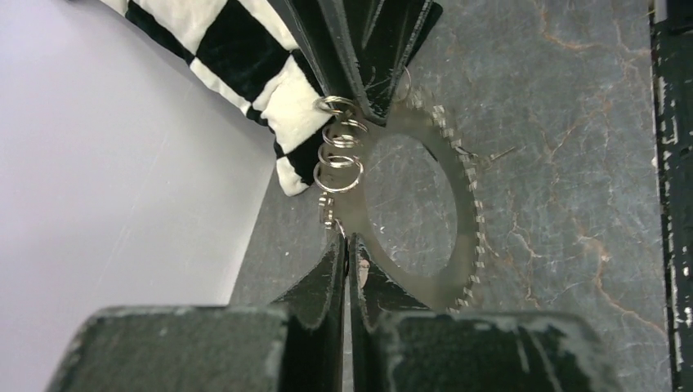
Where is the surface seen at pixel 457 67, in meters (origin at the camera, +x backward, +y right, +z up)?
(-0.581, 0.173, 0.214)

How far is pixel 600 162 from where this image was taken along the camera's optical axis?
1.249 ft

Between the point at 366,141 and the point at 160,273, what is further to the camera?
the point at 160,273

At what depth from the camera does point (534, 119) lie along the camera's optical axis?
0.45 metres

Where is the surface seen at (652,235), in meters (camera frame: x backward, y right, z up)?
(-0.326, 0.280, -0.036)

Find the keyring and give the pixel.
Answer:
(468, 212)

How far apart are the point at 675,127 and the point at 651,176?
5.5cm

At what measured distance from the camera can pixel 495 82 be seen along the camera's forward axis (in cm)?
51.7

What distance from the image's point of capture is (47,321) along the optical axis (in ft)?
1.84

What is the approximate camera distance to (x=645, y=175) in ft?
1.14

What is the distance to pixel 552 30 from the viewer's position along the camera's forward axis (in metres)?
0.49

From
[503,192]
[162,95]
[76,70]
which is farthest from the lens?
[162,95]

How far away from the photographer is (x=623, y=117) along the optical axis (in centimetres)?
38.3

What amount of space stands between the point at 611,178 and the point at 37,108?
0.82m

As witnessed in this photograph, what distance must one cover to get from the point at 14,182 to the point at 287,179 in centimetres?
43.1

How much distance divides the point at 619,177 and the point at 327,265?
38.4 cm

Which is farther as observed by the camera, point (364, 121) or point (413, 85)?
point (413, 85)

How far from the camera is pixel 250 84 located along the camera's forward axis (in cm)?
66.5
